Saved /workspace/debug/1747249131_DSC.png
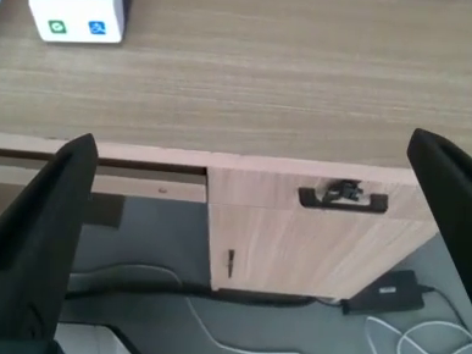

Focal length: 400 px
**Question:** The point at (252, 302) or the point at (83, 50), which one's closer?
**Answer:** The point at (83, 50).

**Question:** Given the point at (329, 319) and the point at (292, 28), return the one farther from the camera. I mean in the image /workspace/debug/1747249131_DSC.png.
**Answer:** The point at (329, 319).

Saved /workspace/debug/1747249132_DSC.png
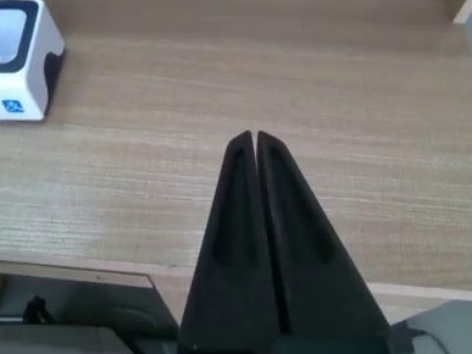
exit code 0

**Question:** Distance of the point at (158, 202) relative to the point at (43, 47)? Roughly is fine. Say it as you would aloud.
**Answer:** One hundred ninety-six millimetres.

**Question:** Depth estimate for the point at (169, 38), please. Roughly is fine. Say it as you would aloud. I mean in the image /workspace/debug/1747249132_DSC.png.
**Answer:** Four hundred sixty-two millimetres.

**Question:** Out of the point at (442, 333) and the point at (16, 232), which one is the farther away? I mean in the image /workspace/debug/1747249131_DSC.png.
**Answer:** The point at (442, 333).

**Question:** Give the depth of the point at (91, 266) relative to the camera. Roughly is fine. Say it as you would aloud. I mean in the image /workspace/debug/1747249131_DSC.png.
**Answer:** One thousand twenty-six millimetres.

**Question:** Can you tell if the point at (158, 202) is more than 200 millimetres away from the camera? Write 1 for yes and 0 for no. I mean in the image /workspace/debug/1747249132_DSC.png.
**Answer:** 1

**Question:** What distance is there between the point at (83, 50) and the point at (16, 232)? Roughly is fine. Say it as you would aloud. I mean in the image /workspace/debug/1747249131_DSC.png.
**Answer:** Four hundred thirteen millimetres.

